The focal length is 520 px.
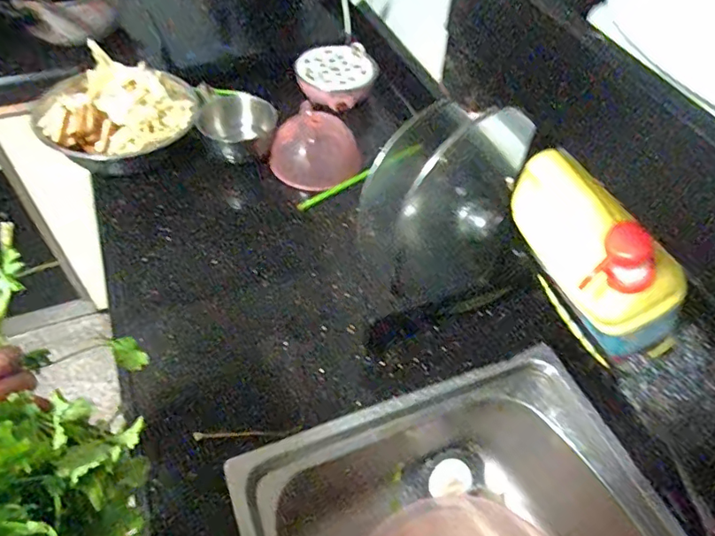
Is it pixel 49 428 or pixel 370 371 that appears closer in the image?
pixel 49 428

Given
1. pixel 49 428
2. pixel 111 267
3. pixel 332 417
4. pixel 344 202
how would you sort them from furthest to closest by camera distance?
1. pixel 344 202
2. pixel 111 267
3. pixel 332 417
4. pixel 49 428

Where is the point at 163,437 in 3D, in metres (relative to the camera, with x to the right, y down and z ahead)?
(-0.216, 0.189, 0.583)

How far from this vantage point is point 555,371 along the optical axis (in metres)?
0.657

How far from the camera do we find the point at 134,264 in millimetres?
763

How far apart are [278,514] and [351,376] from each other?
6.89 inches

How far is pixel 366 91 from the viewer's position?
95.6 centimetres

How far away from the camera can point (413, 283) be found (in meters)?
0.658

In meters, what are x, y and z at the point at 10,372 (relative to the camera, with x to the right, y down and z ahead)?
(-0.230, 0.069, 0.347)

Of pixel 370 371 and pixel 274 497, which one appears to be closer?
pixel 274 497

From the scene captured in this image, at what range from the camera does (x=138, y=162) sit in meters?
0.821

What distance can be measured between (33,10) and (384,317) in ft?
2.950

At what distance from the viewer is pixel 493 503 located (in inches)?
28.60

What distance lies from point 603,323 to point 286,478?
37.4 cm

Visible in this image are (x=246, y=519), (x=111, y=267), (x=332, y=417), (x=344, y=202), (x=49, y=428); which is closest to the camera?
(x=49, y=428)

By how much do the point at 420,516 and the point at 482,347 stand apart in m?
0.226

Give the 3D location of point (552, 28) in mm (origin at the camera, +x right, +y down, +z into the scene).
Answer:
(133, -163, 357)

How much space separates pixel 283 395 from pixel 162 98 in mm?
569

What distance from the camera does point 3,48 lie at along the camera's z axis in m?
1.053

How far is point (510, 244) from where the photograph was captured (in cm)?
62.0

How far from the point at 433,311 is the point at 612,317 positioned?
281mm

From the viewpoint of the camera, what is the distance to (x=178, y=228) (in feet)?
2.649

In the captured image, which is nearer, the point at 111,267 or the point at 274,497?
the point at 274,497
